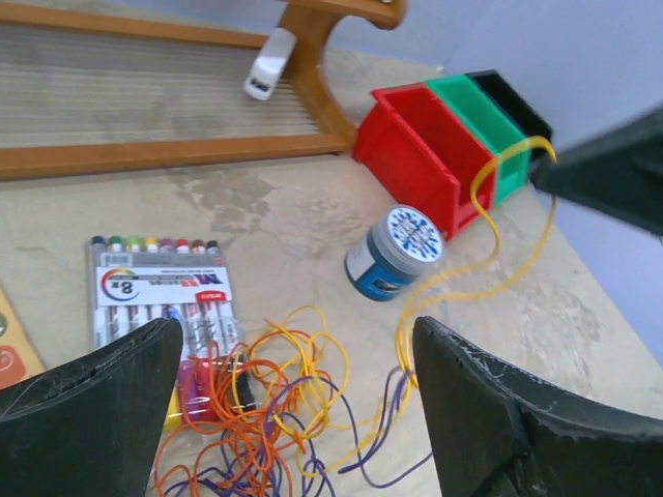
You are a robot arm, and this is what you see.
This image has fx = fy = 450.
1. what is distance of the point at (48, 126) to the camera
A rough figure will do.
I'd say 36cm.
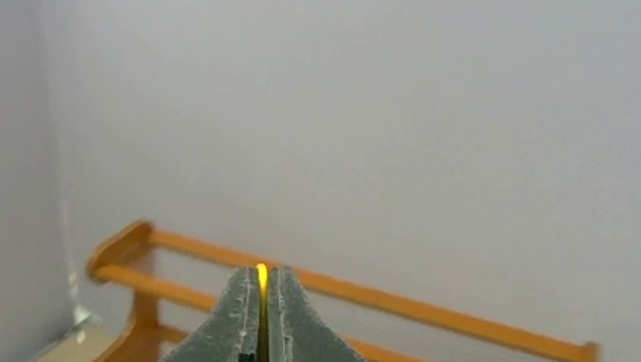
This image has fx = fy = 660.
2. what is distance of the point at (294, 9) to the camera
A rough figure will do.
I'd say 68cm.
